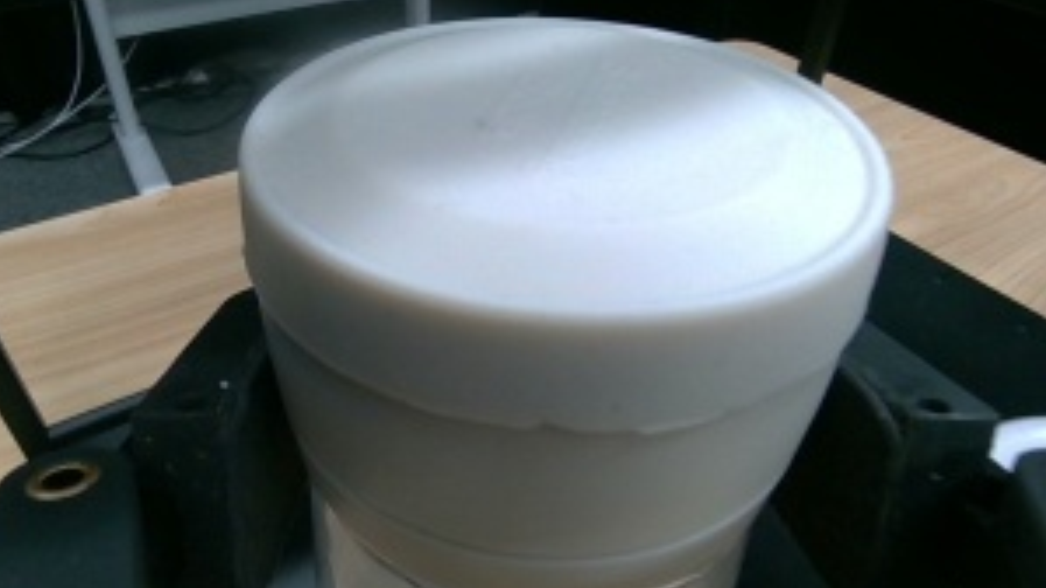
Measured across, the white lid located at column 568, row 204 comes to 41 mm.
